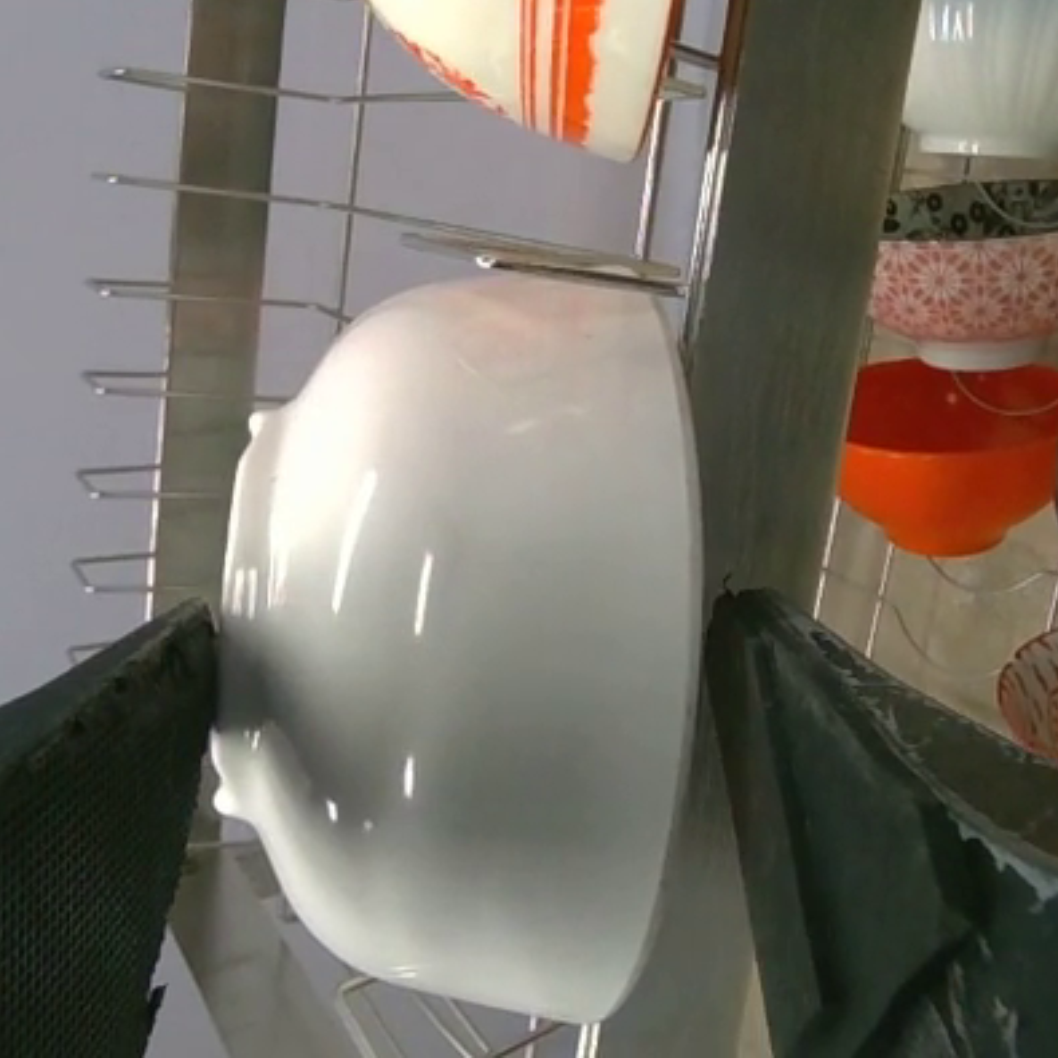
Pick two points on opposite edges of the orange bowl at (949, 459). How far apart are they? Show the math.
Actual size ≈ 7.2 cm
Edge pixels: (935, 559), (969, 374)
Size in pixels = √((969 - 935)² + (559 - 374)²) = 188 px
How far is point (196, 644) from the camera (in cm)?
13.8
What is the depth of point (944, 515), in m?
0.421
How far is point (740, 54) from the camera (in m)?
0.137
